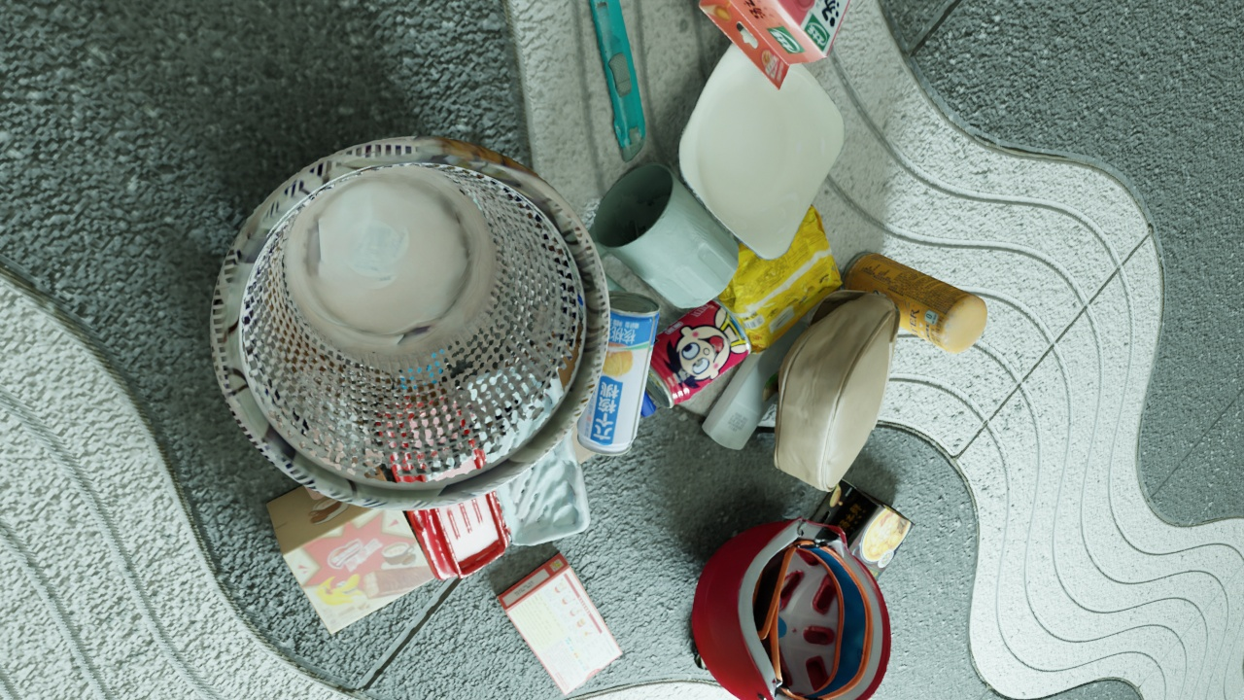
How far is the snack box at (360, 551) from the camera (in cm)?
72.8
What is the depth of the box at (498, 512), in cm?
77.4
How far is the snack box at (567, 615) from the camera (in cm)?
91.7
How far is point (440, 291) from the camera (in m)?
0.701
